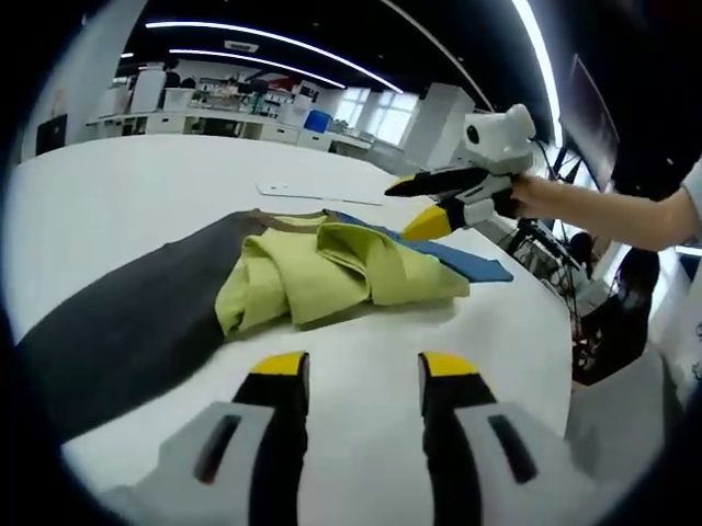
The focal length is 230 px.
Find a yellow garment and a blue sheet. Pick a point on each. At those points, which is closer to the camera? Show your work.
Yellow garment: pixel (310, 276), depth ~ 18.6 cm
Blue sheet: pixel (478, 269), depth ~ 44.8 cm
Compare the depths: 18.6 < 44.8
Answer: yellow garment
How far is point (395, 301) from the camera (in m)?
0.24
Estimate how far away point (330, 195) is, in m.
0.49
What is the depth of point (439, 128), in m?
3.86
